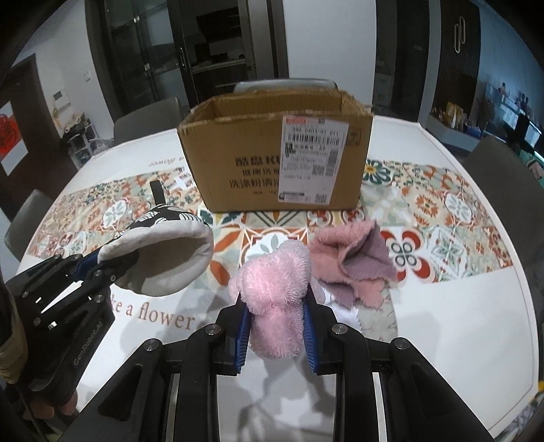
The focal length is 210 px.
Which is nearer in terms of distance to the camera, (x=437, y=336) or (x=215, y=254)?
(x=437, y=336)

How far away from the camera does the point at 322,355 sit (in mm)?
66

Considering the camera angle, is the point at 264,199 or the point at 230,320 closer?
the point at 230,320

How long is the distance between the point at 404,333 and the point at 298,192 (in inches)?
8.81

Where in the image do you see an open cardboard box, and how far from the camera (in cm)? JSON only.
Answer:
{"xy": [272, 160], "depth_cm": 23.9}

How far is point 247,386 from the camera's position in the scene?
17.0cm

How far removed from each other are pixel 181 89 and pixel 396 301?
3.38 m

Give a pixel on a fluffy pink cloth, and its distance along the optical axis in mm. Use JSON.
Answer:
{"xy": [275, 289], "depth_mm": 98}

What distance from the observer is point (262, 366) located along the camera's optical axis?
0.600 feet

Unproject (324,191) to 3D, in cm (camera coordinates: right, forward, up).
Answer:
(6.7, 27.2, 5.7)

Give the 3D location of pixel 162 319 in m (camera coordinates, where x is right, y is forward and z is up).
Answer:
(-0.141, 0.218, -0.107)

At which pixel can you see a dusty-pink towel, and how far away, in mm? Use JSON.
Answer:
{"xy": [354, 265], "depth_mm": 215}

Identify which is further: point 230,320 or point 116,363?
point 116,363

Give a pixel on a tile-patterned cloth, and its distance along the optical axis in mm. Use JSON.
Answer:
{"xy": [442, 211], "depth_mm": 287}

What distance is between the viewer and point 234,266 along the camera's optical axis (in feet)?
0.85

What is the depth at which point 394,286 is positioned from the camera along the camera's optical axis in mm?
221

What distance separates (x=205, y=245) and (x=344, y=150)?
18.5 cm

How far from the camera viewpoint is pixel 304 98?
0.952ft

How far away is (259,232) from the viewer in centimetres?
29.2

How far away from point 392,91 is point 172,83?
3.40 meters

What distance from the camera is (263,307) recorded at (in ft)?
0.33
